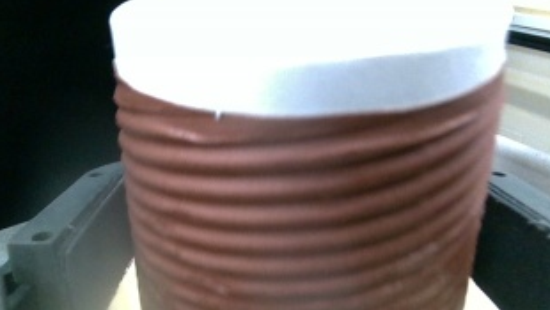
Need depth of pixel (533,2) from the camera. Answer in m. Answer: 1.40 m
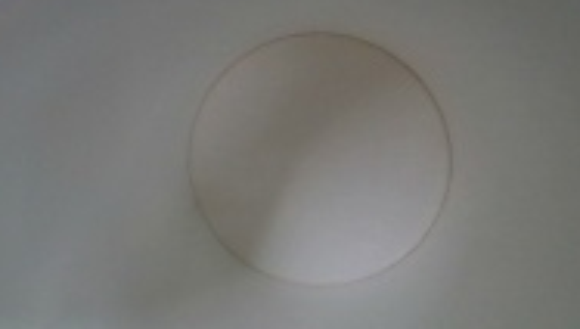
Need depth of pixel (26,206) from the camera. Answer in m. Answer: 0.08 m
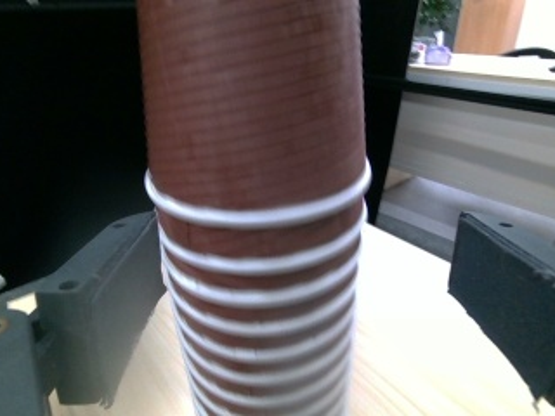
Need depth of pixel (382,94) from the camera. Answer in m. Answer: 1.41 m
